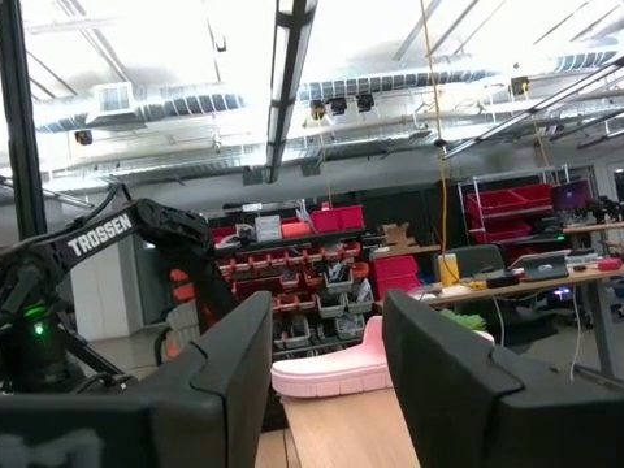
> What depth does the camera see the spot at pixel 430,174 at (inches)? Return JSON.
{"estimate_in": 211.6}
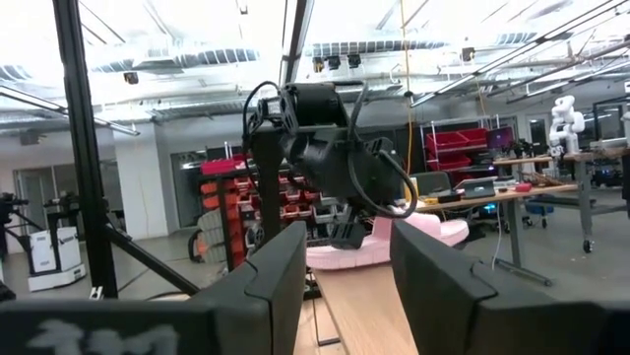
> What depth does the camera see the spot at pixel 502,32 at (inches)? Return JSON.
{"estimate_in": 171.2}
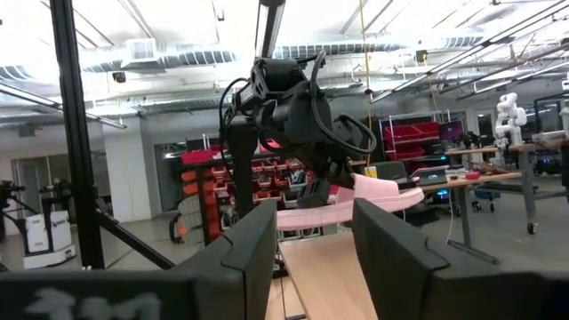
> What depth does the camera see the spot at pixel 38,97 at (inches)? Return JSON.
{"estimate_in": 154.2}
